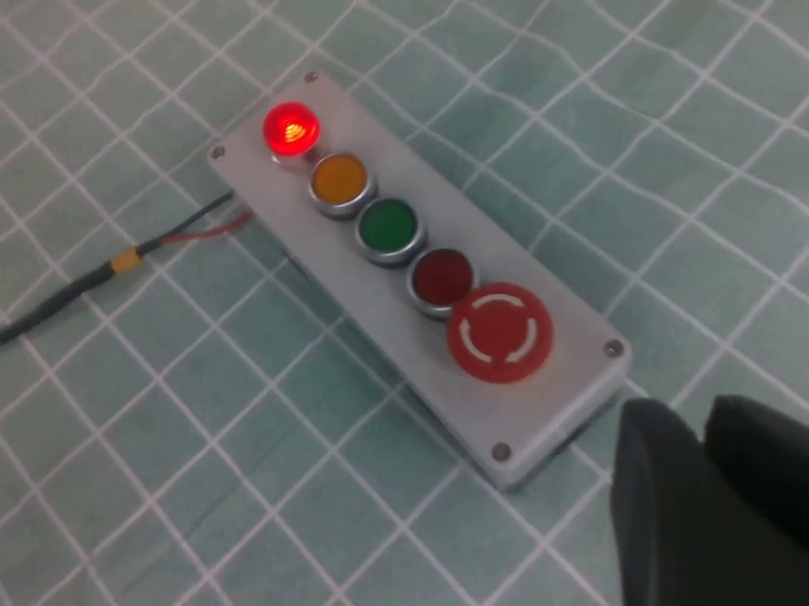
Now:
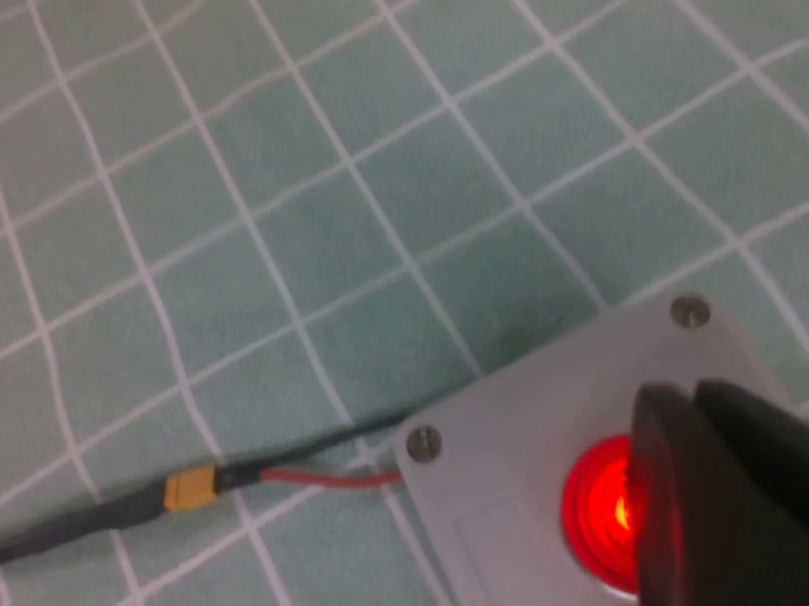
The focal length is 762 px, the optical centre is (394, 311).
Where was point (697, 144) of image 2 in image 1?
[348, 42]
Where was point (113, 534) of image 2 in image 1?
[84, 296]
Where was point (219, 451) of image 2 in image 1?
[135, 242]
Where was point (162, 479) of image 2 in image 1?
[107, 261]
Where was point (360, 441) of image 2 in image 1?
[208, 215]
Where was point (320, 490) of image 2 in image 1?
[195, 242]
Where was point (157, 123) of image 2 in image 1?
[60, 102]
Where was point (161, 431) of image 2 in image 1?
[101, 244]
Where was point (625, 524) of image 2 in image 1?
[289, 137]
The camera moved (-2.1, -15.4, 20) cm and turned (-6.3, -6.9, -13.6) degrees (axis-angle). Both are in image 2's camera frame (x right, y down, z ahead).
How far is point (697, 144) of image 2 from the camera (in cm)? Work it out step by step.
Same point in image 1: (348, 42)
Lens distortion: small
Corrected for the turn = (348, 42) rotated by (6.3, 6.9, 13.6) degrees = (517, -50)
Parallax in y = -50 - 144 = -194 px
Pixels from centre = -50 - 311 = -361 px
Depth = (focal length * move down - pixels from centre * move ahead) / parallax = (762 * (-15.4) - (-361) * 20) / (-194) = (-11734.8 - (-7220)) / (-194) = -4514.8 / (-194) = 23.3 cm
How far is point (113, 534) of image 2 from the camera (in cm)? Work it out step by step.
Same point in image 1: (84, 296)
Lens distortion: small
Corrected for the turn = (84, 296) rotated by (6.3, 6.9, 13.6) degrees = (204, 154)
Parallax in y = 154 - 534 = -380 px
Pixels from centre = 154 - 311 = -157 px
Depth = (focal length * move down - pixels from centre * move ahead) / parallax = (762 * (-15.4) - (-157) * 20) / (-380) = (-11734.8 - (-3140)) / (-380) = -8594.8 / (-380) = 22.6 cm
